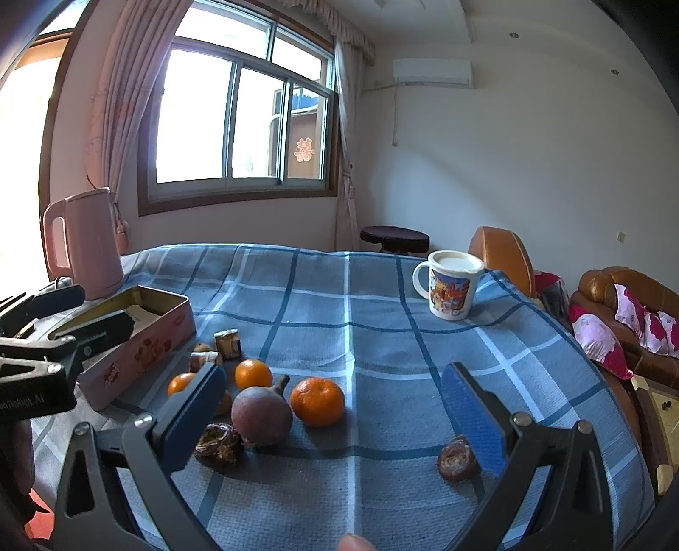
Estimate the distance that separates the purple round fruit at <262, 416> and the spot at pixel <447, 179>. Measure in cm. 252.6
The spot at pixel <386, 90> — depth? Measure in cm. 205.9
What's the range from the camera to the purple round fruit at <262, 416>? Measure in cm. 16.7
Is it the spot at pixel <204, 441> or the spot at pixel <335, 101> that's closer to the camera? spot at pixel <204, 441>
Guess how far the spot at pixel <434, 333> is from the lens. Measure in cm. 36.3
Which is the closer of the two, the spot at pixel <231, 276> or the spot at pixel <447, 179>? spot at pixel <231, 276>
